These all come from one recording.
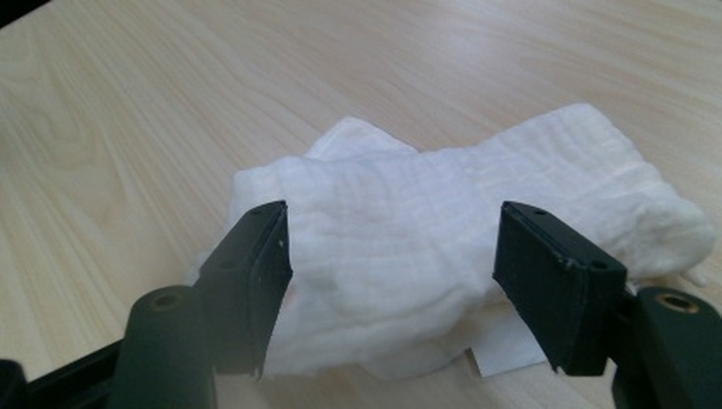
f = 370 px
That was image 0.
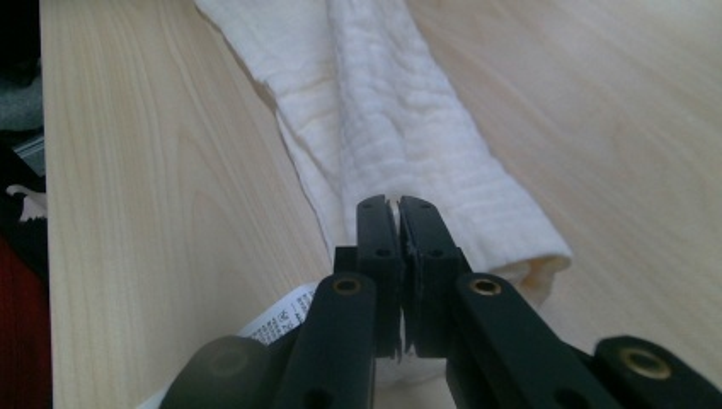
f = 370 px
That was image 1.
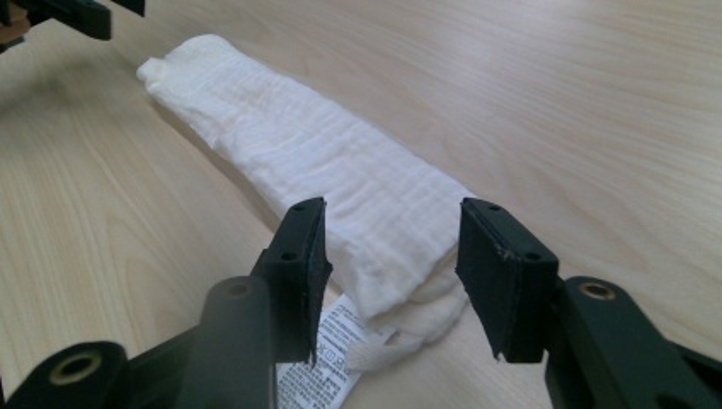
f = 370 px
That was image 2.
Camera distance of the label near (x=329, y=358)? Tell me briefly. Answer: 15.1 cm from the camera.
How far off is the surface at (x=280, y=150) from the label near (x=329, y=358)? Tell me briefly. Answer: Roughly 12.4 cm in a straight line.
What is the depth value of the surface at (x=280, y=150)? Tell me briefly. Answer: Depth: 22.2 cm.
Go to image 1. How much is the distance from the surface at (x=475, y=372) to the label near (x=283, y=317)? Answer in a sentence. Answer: I'd say 8.7 cm.
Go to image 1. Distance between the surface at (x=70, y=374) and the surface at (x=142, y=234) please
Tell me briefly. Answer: Close to 5.7 cm.
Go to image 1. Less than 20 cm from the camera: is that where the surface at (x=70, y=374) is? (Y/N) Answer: Y.
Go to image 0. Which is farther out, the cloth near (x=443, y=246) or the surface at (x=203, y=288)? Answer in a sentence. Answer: The cloth near (x=443, y=246) is further.
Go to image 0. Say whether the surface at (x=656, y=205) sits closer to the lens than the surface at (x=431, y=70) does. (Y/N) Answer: Y.
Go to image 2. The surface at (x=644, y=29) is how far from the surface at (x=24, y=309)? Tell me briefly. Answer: roughly 41.3 cm
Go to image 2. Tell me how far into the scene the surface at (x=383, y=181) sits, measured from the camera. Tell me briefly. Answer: 20.0 cm, roughly.
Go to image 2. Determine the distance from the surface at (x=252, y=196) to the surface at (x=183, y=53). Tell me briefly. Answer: Looks like 17.6 cm.
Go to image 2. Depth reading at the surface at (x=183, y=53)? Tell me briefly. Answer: Around 30.8 cm.
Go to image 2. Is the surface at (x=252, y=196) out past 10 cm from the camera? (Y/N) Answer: Y.
